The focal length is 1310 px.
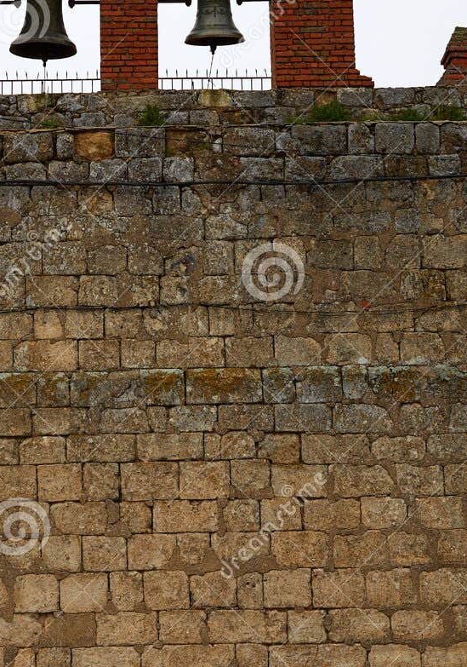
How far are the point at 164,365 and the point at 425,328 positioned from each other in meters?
1.86

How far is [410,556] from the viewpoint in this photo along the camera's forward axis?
350 inches

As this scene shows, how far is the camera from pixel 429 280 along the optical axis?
9.41 meters

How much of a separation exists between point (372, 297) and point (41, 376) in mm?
2385

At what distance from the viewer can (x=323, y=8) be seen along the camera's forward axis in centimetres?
1058

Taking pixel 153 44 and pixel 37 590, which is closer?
pixel 37 590

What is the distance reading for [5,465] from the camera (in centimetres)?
883

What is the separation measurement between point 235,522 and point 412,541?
121 centimetres

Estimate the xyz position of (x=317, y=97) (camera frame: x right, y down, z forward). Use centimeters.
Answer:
(62, -175, 997)

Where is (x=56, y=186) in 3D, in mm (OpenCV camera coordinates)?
(-1257, -1038, 9338)

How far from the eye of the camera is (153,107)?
9658mm

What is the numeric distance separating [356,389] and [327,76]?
9.10 feet

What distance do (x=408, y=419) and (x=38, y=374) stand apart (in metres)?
2.57

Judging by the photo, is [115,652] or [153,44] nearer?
[115,652]

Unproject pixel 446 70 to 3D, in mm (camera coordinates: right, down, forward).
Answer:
(1688, -2089, 10766)

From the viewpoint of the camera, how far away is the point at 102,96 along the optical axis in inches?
393

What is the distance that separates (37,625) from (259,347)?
2.45 m

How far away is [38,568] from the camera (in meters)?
8.68

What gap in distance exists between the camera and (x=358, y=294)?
30.7 ft

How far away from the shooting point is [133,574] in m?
8.70
